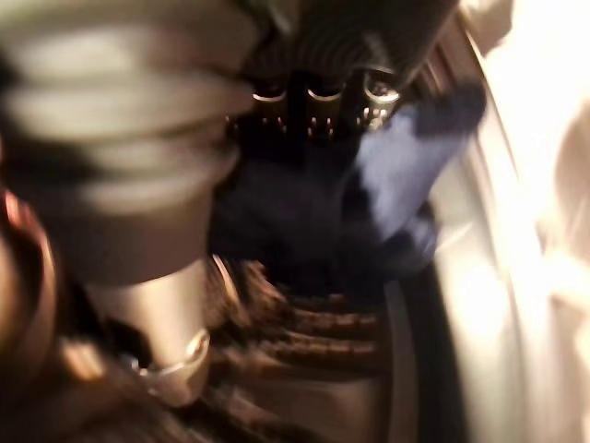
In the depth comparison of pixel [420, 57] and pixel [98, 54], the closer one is pixel [98, 54].
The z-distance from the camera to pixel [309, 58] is 6.5 cm.
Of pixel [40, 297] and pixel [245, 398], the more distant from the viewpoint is pixel [245, 398].
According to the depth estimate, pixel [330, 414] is 12.2 cm from the camera.
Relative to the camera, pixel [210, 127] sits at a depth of 5.7 cm.
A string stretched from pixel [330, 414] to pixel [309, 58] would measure 12.8 cm.
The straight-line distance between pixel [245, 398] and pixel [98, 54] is 12.5 cm.
